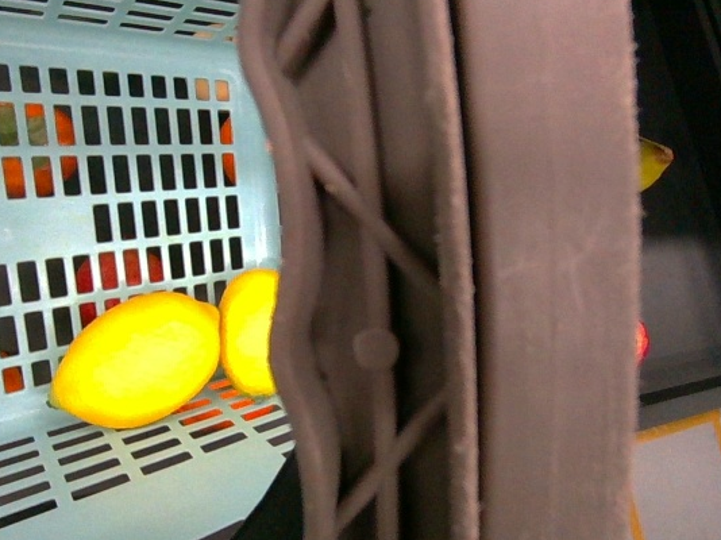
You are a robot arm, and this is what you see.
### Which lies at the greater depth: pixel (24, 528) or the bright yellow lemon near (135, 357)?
bright yellow lemon near (135, 357)

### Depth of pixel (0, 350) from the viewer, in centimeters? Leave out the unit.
27.6

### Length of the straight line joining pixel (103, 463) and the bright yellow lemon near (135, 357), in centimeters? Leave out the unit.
5.2

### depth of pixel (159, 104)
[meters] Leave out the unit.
0.307

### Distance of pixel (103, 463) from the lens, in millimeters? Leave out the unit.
251

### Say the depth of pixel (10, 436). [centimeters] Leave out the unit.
27.2

